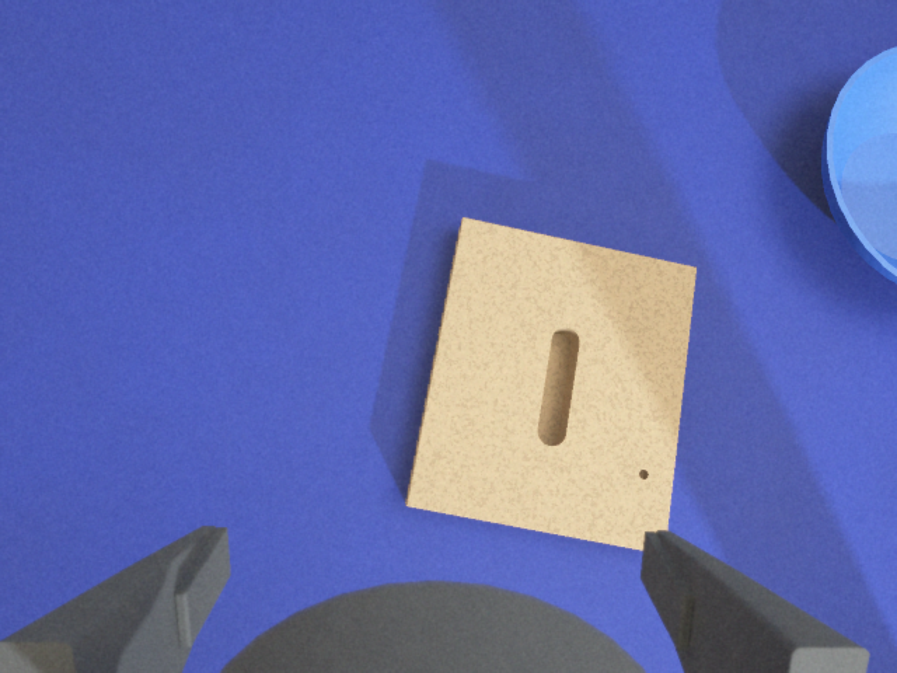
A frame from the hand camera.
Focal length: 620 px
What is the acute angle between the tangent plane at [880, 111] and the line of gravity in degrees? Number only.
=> 51
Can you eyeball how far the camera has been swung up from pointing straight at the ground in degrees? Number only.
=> 12
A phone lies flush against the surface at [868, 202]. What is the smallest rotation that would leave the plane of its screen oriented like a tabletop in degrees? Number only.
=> 0
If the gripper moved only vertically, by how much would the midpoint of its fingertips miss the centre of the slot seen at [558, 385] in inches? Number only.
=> 3
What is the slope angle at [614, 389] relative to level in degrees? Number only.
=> 0
